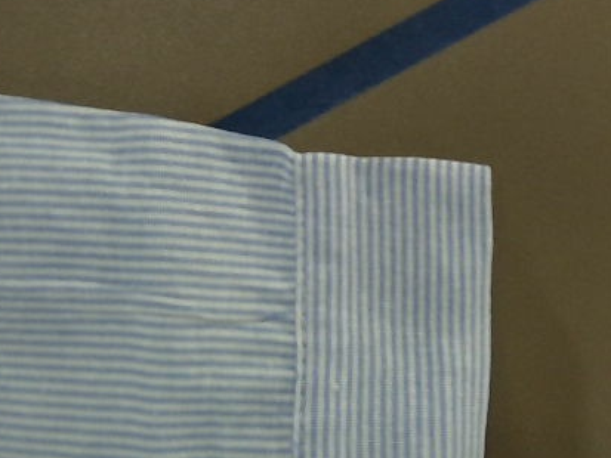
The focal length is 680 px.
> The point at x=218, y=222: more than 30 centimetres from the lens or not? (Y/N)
N
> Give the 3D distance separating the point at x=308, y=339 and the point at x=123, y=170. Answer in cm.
5.4 centimetres
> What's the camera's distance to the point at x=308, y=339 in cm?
14.8 centimetres
